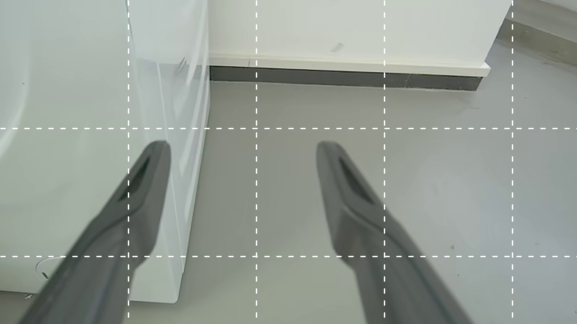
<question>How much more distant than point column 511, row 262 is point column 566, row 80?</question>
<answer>~0.443 meters</answer>
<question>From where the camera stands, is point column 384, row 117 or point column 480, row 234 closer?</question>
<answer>point column 480, row 234</answer>
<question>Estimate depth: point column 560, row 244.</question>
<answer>~0.712 meters</answer>
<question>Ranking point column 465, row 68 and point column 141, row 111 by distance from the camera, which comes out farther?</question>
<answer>point column 465, row 68</answer>
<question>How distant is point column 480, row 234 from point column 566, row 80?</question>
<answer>~0.701 meters</answer>
